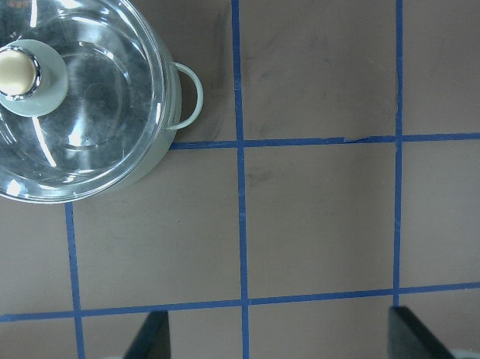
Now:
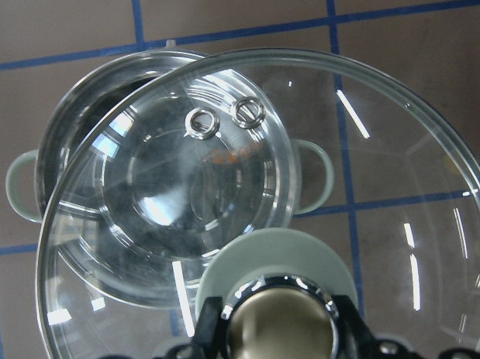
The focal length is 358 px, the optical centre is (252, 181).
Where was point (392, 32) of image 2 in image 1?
out of view
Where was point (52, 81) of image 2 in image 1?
out of view
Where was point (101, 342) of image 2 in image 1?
out of view
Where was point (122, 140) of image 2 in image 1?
out of view
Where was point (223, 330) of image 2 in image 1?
moved
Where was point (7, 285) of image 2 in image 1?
out of view
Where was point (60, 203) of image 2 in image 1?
out of view
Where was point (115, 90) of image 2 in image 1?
out of view
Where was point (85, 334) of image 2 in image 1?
out of view
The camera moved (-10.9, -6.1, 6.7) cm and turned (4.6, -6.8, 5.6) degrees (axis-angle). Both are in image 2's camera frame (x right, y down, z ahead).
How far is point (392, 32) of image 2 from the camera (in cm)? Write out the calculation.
Same point in image 1: out of view, so can't triangulate
Estimated depth ≈ 44.0 cm
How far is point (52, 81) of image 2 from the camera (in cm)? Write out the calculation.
Same point in image 1: out of view, so can't triangulate
Estimated depth ≈ 45.0 cm
